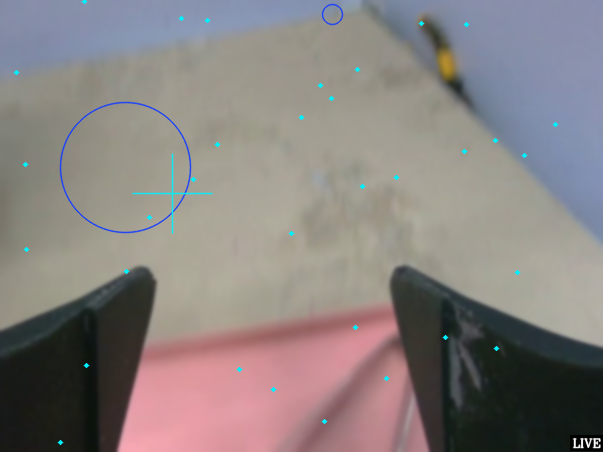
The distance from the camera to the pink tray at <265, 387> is 8.3in.
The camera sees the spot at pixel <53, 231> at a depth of 11.1in.
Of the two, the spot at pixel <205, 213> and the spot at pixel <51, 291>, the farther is the spot at pixel <205, 213>.
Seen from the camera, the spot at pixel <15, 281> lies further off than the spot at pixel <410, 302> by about 4.8in.
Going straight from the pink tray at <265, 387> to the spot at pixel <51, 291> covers 6.0in.
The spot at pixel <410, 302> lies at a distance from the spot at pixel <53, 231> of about 10.2in.
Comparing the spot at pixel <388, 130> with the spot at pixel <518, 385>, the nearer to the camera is the spot at pixel <518, 385>.
